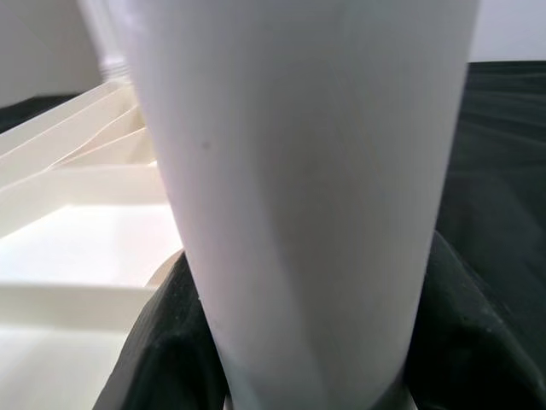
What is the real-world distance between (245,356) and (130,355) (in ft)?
0.061

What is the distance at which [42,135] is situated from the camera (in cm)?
29.7

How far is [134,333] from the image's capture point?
6.0 cm

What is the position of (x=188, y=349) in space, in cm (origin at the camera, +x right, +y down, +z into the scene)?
(-1.4, 2.4, 5.6)

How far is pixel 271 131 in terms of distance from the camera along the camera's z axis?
1.85 inches

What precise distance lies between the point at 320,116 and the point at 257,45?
0.012 m

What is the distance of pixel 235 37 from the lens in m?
0.042

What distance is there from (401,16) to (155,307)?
0.059 meters

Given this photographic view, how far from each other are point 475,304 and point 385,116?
34 mm

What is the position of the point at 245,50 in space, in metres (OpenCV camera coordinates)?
(-0.003, -0.019, 0.043)

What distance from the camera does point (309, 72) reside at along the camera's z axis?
4.4 centimetres

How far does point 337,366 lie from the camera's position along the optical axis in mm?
54

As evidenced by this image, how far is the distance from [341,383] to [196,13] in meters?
0.058

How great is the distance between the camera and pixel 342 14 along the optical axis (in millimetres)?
41

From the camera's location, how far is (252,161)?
50 mm

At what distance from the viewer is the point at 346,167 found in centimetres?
5.0

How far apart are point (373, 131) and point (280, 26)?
0.019 meters

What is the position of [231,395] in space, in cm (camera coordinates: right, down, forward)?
(-0.8, 3.7, 6.5)
